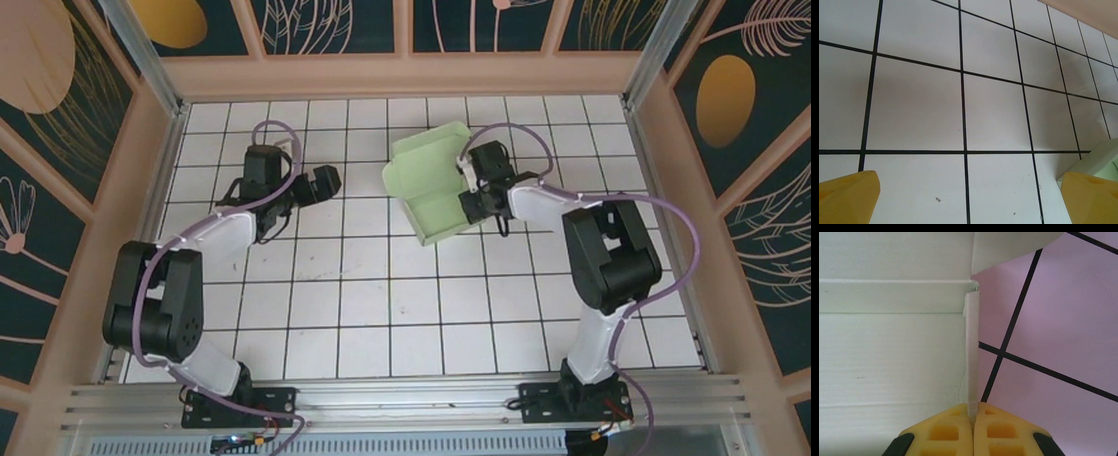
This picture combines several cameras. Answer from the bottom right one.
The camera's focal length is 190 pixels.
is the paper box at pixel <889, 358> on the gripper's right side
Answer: no
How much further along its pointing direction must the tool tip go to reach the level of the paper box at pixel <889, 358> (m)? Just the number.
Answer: 0.031
